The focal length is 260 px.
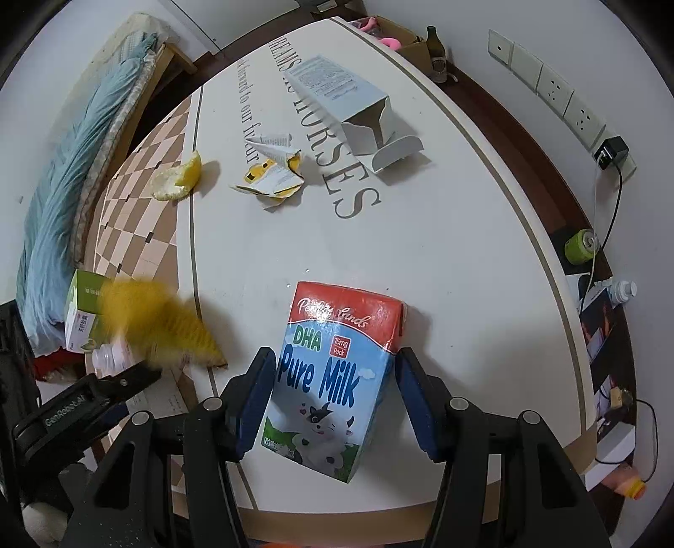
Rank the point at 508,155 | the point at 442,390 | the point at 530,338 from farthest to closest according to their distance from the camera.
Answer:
1. the point at 508,155
2. the point at 530,338
3. the point at 442,390

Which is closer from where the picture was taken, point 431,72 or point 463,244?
point 463,244

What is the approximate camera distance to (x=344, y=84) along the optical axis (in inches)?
5.27

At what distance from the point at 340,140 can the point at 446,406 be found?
17.4 cm

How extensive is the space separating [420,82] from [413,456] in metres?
0.26

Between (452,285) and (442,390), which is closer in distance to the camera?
(442,390)

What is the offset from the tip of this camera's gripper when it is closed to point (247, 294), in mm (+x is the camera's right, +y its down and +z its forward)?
(-60, -31, 40)

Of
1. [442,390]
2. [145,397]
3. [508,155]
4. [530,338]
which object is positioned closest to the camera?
[442,390]

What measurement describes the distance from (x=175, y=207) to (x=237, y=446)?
0.25 m

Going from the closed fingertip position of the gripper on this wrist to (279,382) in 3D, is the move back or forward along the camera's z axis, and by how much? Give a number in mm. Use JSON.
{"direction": "back", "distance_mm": 20}

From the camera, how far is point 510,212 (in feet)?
0.39

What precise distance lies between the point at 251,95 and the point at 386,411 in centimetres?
32.2

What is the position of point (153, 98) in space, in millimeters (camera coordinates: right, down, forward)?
(-1713, -1774, 1504)

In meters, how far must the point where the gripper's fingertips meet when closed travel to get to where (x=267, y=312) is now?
0.06

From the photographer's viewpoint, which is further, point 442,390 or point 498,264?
point 498,264

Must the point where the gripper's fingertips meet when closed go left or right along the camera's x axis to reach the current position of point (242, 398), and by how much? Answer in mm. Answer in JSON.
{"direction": "left", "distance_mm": 32}

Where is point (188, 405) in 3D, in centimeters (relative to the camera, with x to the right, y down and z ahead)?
(-12.0, 9.8, 17.3)

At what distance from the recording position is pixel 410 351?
0.352ft

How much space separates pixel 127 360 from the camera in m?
0.14

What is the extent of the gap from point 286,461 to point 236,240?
15.9cm

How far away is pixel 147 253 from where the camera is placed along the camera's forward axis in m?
0.23

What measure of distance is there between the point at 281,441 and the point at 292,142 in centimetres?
20.3

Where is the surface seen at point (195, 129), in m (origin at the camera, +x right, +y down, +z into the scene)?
(-0.176, -0.198, 0.250)

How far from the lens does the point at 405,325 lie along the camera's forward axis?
0.428 ft

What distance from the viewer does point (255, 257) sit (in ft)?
0.56

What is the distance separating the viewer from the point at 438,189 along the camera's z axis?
138mm

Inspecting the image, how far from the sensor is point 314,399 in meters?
0.10
